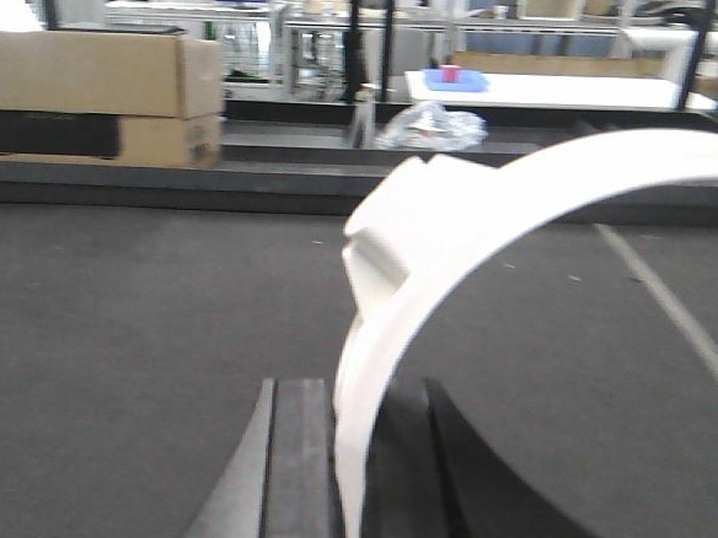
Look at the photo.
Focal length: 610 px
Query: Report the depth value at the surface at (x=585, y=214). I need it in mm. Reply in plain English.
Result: The camera sees the surface at (x=585, y=214) at a depth of 1061 mm.
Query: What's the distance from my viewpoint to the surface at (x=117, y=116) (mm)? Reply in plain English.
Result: The depth of the surface at (x=117, y=116) is 1024 mm.
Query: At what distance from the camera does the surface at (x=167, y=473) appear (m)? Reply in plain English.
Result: Looking through the camera, the surface at (x=167, y=473) is about 0.550 m away.
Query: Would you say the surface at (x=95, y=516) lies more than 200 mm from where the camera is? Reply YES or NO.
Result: YES.
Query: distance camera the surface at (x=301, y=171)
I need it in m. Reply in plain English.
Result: In camera coordinates, the surface at (x=301, y=171) has a depth of 1.182 m.
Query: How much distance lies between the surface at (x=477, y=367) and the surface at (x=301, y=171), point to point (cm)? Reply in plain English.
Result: The distance of the surface at (x=477, y=367) from the surface at (x=301, y=171) is about 61.8 cm.
